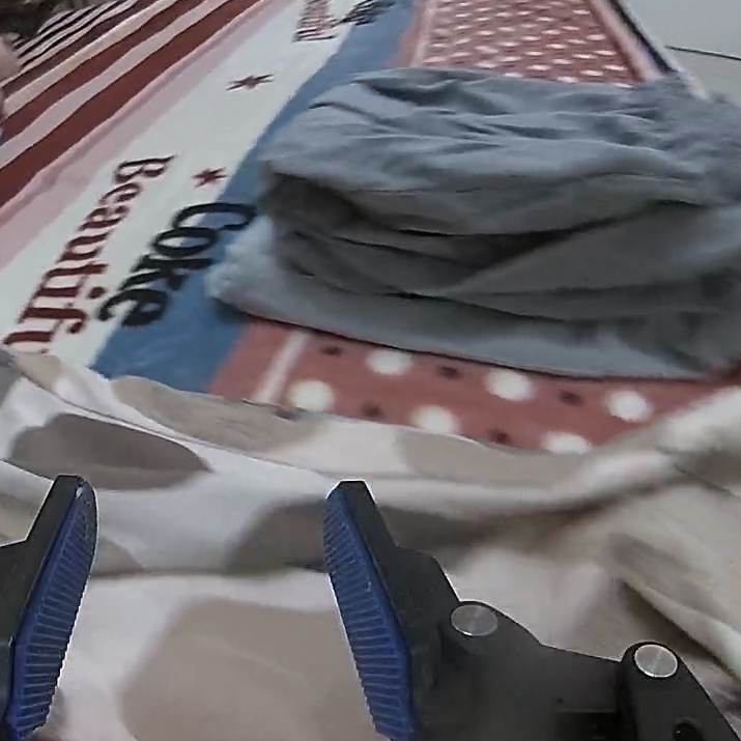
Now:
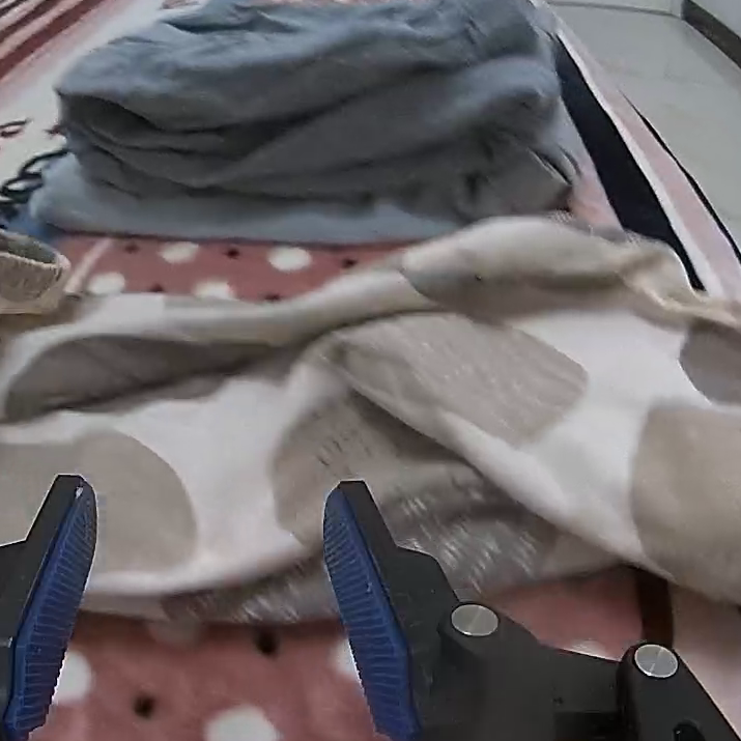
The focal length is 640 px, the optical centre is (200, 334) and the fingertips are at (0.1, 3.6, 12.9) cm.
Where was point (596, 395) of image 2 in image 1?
out of view
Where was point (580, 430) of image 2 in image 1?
out of view
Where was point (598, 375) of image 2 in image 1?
out of view
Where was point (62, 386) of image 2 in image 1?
[303, 546]
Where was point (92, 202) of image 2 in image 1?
[286, 291]
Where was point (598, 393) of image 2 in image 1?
out of view
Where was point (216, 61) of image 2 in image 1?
[467, 164]
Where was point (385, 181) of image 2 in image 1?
[611, 312]
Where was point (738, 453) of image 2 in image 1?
out of view
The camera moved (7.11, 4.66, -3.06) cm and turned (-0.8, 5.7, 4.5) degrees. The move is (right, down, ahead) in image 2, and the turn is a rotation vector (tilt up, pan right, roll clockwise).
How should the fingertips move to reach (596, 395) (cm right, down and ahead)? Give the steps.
Same point in image 1: out of view, so can't triangulate
Depth by eye ≈ 16.9 cm
Right of the camera ≈ 12.2 cm
Down from the camera ≈ 1.9 cm
Offset = (right, down, depth) − fingertips = (12.2, 1.9, 16.9) − (0.1, 3.6, 12.9) = (12.1, -1.7, 4.0) cm
Between the fingers? no
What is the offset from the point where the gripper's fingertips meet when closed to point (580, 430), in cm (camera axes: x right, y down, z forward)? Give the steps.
Same point in image 1: out of view, so can't triangulate
Depth by eye ≈ 15.8 cm
Right of the camera ≈ 10.9 cm
Down from the camera ≈ 2.7 cm
Offset = (right, down, depth) − fingertips = (10.9, 2.7, 15.8) − (0.1, 3.6, 12.9) = (10.8, -0.9, 2.9) cm
Between the fingers? no
